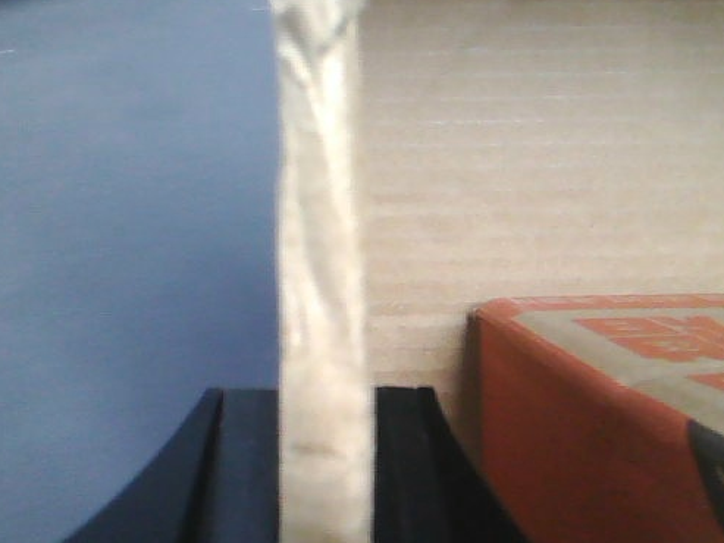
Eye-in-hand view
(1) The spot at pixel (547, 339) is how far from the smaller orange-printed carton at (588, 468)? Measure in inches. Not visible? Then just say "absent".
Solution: 1.0
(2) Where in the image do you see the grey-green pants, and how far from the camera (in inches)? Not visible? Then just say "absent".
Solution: absent
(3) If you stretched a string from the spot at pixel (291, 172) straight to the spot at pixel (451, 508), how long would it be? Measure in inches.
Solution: 1.6
